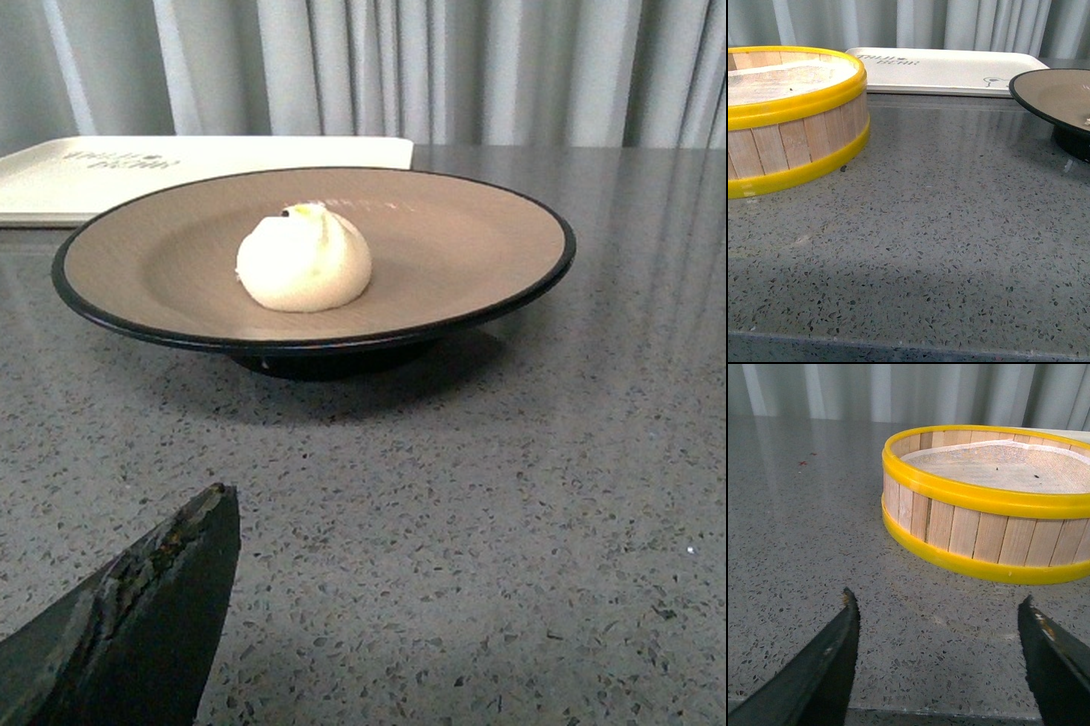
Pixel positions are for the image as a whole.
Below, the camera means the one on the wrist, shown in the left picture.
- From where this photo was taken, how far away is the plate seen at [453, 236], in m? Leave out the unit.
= 0.324
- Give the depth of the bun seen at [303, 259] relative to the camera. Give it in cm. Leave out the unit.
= 24.5
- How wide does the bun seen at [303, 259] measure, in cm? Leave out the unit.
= 5.7
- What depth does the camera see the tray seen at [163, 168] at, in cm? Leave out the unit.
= 56.7
